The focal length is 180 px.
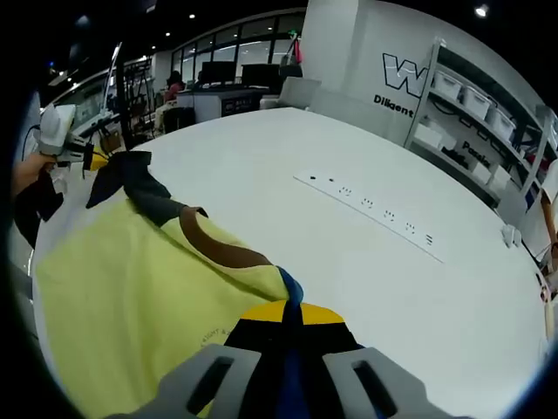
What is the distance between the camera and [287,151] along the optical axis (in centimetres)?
38.8

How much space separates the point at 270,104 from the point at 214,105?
64.6 cm

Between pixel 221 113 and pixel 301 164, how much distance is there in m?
1.830

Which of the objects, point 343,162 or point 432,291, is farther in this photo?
point 343,162

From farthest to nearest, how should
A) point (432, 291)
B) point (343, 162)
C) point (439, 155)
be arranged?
point (439, 155), point (343, 162), point (432, 291)

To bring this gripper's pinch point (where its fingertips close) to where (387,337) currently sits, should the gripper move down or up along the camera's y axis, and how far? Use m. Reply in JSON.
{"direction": "down", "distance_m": 0.060}

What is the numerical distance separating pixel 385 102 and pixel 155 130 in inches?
134.42

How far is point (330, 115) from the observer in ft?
2.812

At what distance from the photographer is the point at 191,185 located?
0.854ft

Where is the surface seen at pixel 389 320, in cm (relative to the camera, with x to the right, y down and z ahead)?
(10.1, 10.4, 14.4)

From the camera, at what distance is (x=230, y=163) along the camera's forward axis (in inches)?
12.68

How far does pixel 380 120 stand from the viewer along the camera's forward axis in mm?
744

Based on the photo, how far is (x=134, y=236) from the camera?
0.164 metres

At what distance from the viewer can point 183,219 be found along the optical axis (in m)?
0.162

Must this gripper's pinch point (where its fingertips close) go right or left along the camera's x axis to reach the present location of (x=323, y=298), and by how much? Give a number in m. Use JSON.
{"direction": "right", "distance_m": 0.021}

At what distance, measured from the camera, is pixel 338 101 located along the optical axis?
2.628 feet

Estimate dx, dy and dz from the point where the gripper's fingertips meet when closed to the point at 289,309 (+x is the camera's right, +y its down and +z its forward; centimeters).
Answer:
(-1.1, 0.0, -2.5)

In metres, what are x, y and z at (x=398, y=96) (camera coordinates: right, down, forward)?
(1.347, -1.500, 1.601)

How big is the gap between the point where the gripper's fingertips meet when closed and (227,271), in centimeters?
6.4

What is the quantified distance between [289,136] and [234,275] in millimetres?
431

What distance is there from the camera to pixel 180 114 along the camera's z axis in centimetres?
169.3

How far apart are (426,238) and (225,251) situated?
0.973ft

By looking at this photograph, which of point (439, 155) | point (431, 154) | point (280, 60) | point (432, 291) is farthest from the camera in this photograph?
point (280, 60)

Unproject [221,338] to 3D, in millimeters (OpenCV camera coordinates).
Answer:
(-51, 91, 111)

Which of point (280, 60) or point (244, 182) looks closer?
point (244, 182)

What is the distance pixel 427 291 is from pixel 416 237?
97 mm

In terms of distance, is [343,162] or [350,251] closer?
[350,251]
